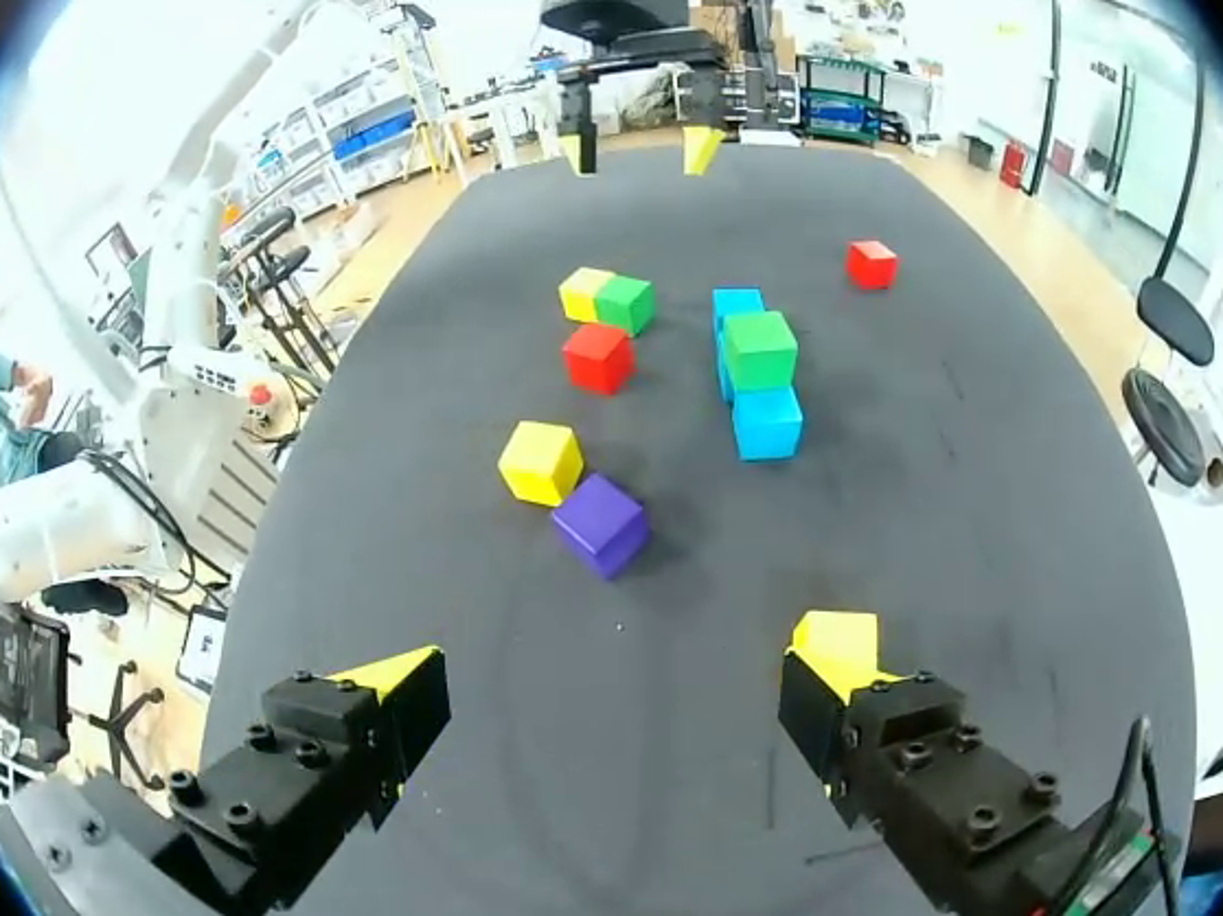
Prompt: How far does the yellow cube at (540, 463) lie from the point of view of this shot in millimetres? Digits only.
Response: 217

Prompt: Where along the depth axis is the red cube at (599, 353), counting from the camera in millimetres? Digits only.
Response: 257

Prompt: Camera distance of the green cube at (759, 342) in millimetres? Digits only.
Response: 205

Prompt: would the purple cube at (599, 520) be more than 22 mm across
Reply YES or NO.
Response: YES

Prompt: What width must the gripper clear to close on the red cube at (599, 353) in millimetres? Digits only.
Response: 40

